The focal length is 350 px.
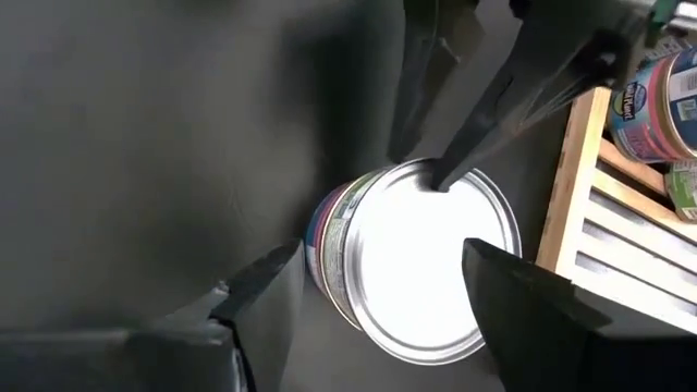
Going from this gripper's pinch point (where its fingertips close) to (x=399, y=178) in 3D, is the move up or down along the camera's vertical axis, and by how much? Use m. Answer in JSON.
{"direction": "up", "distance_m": 0.025}

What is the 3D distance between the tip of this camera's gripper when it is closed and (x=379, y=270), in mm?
29

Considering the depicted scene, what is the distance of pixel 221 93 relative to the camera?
0.629 feet

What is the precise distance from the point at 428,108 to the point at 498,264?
0.292 ft

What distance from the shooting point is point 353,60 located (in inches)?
8.68

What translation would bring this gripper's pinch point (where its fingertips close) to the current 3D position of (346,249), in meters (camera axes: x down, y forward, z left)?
(0.002, 0.026, 0.010)

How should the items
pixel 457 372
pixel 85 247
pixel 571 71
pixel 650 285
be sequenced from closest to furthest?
pixel 571 71
pixel 85 247
pixel 457 372
pixel 650 285

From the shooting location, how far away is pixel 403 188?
143 mm

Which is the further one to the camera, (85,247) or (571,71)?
(85,247)

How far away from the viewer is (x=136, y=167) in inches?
6.91

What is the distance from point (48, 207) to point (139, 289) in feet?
0.181

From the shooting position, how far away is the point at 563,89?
0.129 metres

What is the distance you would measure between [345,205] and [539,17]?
0.097 meters

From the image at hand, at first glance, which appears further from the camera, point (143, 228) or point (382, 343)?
point (143, 228)

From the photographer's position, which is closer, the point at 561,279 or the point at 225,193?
the point at 561,279

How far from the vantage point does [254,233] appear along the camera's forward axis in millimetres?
194

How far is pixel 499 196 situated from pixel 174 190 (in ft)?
0.518

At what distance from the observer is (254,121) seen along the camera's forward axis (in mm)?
197

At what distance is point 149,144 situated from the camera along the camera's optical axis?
0.178 meters

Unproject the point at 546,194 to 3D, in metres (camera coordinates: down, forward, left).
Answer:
(0.000, 0.272, -0.154)

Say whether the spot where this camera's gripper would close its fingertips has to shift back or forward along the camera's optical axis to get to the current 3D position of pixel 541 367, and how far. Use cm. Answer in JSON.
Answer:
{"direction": "back", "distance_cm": 4.1}

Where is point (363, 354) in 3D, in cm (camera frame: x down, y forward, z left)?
(9.5, 21.2, -1.0)

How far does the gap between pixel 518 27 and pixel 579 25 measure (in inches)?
7.62

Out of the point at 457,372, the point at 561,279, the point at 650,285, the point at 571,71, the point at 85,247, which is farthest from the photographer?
the point at 650,285

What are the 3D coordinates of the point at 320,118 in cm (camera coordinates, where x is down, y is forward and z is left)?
(-4.5, 21.1, 1.5)

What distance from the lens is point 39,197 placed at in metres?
0.161

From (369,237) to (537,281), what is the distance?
7.0cm
